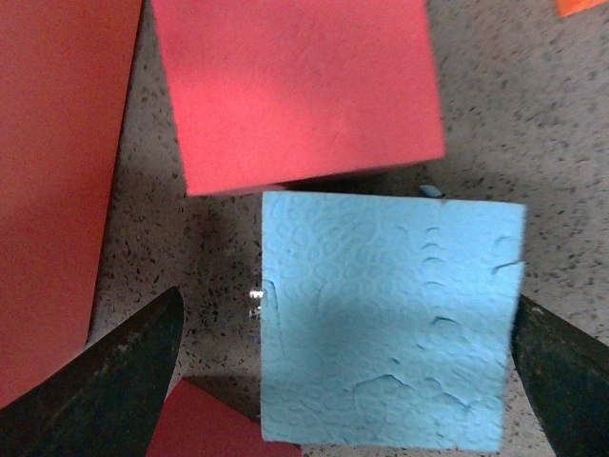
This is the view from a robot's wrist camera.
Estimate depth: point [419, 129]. The camera is 3.1 in from point [419, 129].
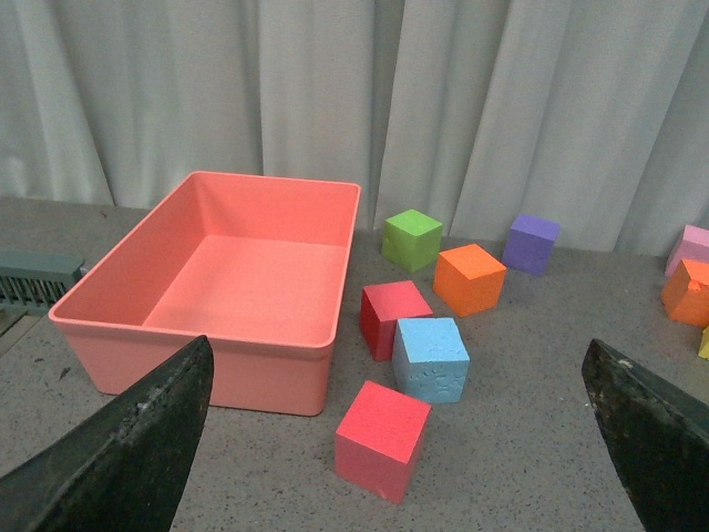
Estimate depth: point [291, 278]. The camera is 23.6 in from point [291, 278].
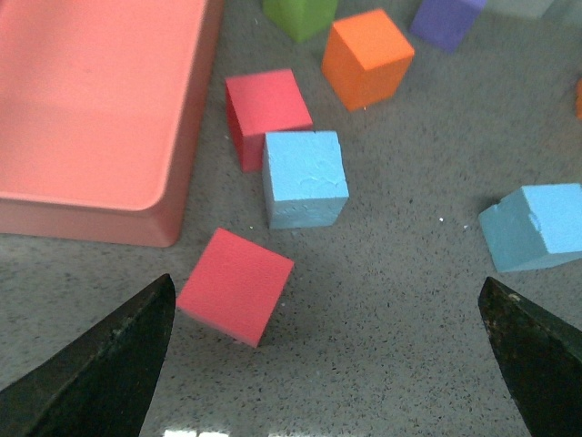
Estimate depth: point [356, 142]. The camera is 14.5 in from point [356, 142].
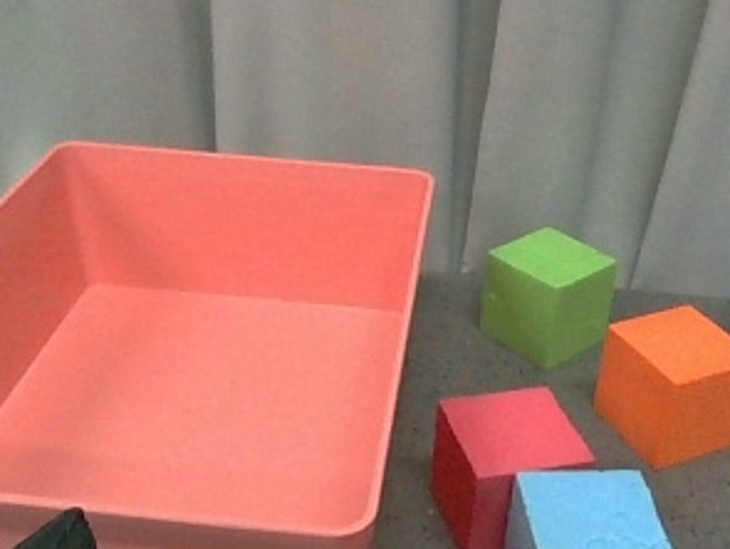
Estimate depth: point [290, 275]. The camera is 26.4 in from point [290, 275].
